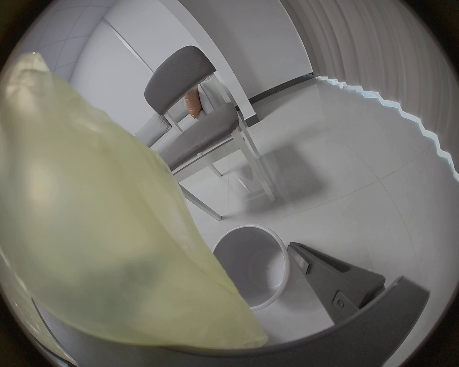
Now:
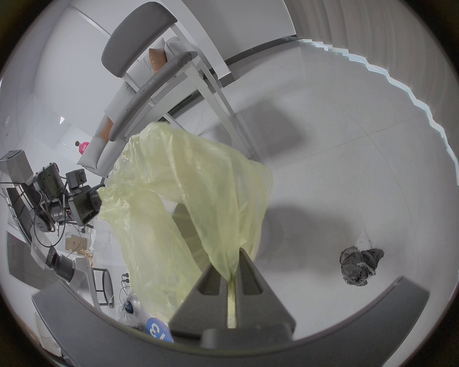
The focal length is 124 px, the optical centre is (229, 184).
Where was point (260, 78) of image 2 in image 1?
[282, 121]
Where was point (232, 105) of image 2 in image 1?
[257, 147]
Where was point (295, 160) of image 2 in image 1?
[314, 206]
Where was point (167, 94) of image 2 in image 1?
[214, 150]
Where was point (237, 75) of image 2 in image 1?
[261, 116]
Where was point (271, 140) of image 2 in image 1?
[294, 186]
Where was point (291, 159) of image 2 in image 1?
[311, 204]
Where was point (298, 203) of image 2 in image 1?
[315, 244]
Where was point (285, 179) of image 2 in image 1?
[305, 223]
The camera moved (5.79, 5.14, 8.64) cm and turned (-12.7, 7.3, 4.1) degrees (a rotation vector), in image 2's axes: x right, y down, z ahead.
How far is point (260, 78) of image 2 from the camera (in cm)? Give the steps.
In image 1: (282, 121)
Lens distortion: too large to triangulate
Estimated depth ≈ 78.8 cm
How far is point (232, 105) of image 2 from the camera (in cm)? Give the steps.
In image 1: (257, 147)
Lens distortion: too large to triangulate
Estimated depth ≈ 78.7 cm
